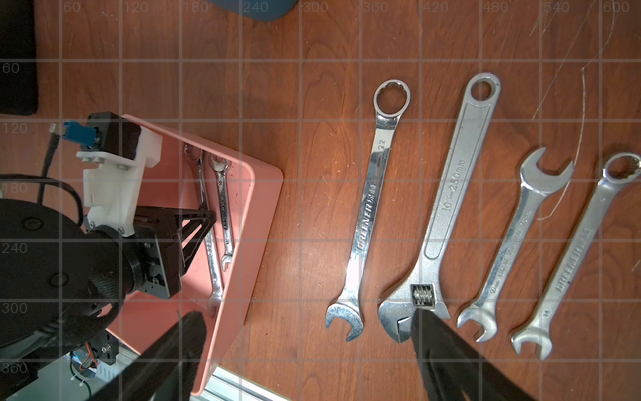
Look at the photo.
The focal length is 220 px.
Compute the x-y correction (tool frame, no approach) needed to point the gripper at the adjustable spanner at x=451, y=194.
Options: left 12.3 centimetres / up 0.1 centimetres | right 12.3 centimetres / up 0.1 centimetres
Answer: right 12.3 centimetres / up 0.1 centimetres
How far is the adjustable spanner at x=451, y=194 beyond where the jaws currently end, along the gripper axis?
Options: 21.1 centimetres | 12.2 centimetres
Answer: 12.2 centimetres
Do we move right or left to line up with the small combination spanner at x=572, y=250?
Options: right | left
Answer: right
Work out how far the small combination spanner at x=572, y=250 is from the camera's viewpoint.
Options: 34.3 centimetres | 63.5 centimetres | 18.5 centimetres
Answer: 18.5 centimetres
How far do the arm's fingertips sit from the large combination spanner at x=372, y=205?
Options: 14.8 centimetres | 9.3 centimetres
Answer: 14.8 centimetres
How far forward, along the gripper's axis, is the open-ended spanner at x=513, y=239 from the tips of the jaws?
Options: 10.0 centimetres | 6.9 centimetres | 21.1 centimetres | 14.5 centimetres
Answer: 10.0 centimetres
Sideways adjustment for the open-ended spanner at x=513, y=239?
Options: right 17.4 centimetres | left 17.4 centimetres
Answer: right 17.4 centimetres
